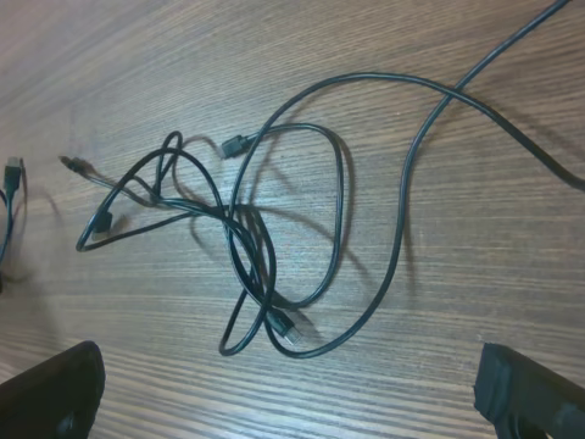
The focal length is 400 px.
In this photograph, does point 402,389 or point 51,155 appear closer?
point 402,389

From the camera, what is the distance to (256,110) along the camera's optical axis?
26.1 centimetres

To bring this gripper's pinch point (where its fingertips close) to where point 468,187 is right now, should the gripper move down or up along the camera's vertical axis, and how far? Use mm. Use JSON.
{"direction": "up", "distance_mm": 50}

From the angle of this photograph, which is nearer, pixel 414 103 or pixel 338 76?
pixel 414 103

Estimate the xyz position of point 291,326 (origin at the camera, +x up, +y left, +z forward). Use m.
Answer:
(-0.063, 0.000, 0.235)

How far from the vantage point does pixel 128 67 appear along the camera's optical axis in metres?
0.34

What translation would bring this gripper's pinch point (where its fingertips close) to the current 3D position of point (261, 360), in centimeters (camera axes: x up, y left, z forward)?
(-5.4, 2.0, 15.4)

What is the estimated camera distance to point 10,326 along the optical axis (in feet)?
1.40

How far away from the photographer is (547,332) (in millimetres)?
169

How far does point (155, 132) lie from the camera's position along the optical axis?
12.40 inches

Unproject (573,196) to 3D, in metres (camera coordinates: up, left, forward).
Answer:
(0.010, -0.120, 0.167)

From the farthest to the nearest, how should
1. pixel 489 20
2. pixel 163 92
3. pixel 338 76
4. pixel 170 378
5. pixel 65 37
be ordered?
pixel 65 37
pixel 163 92
pixel 170 378
pixel 338 76
pixel 489 20

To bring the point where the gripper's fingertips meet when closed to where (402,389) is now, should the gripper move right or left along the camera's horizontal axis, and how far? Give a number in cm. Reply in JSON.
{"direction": "right", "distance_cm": 5.6}

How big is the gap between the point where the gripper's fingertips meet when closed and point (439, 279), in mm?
123

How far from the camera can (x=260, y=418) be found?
9.73 inches

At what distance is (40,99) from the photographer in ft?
1.37

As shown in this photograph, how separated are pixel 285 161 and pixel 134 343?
0.636ft

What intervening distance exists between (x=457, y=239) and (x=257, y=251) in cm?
12.1

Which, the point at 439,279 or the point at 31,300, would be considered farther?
the point at 31,300

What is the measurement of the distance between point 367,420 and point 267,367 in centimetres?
6.8

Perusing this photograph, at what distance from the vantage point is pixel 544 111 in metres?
0.17

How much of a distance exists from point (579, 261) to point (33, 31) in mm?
539

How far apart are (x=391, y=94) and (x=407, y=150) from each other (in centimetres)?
3.3

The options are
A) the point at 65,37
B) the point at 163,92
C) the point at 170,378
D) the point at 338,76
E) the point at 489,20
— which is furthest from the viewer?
the point at 65,37

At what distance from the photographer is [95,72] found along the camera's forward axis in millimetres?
365

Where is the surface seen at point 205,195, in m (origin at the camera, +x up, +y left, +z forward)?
(0.017, 0.062, 0.283)
